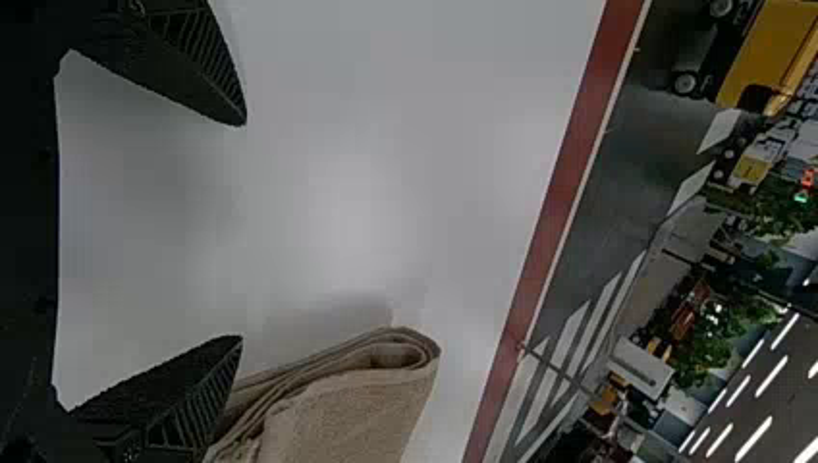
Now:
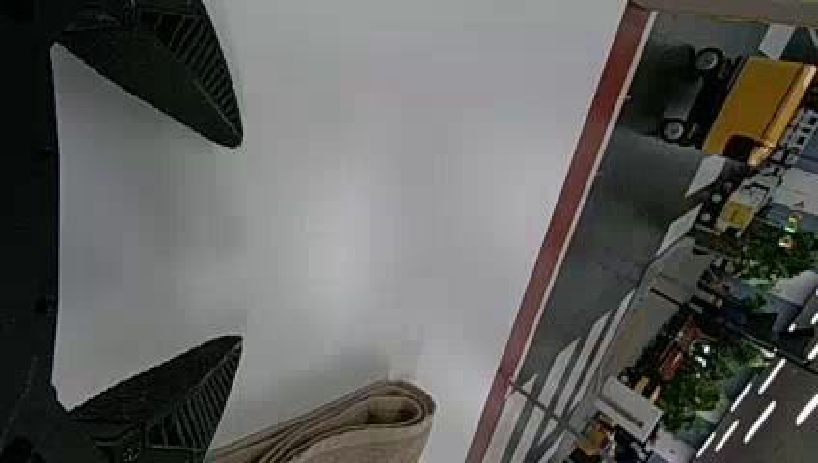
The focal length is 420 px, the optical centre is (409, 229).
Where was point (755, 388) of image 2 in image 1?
[767, 344]
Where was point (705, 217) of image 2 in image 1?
[717, 174]
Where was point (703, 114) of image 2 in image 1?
[717, 64]
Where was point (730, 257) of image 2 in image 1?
[743, 214]
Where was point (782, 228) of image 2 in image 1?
[798, 182]
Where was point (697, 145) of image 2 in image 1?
[710, 98]
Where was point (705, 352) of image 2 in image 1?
[717, 310]
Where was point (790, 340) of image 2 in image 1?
[804, 295]
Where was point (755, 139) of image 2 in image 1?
[772, 88]
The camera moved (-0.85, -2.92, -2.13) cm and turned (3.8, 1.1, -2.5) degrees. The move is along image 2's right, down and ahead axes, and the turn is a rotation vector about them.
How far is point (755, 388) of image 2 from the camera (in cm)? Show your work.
Same point in image 1: (767, 344)
Lens distortion: small
Corrected for the turn = (767, 344) rotated by (-3.8, -1.1, 2.5) degrees = (755, 388)
Shift in x = 755 − 755 = 0 px, too small to triangulate
Depth by eye ≈ 855.3 cm
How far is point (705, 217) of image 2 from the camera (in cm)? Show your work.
Same point in image 1: (717, 174)
Lens distortion: small
Corrected for the turn = (717, 174) rotated by (-3.8, -1.1, 2.5) degrees = (705, 216)
Shift in y = 216 − 217 = -1 px, too small to triangulate
Depth by eye ≈ 690.3 cm
